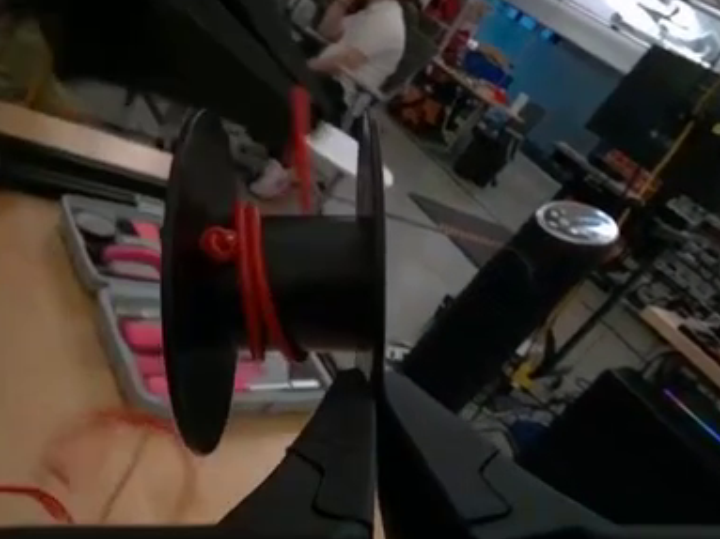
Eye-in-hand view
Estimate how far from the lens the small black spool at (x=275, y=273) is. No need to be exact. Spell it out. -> Twelve centimetres.
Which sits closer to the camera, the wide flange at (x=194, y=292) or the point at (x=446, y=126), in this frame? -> The wide flange at (x=194, y=292).
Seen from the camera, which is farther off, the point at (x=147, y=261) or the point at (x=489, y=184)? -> The point at (x=489, y=184).
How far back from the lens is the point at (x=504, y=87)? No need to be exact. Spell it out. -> Five hundred eighteen centimetres.
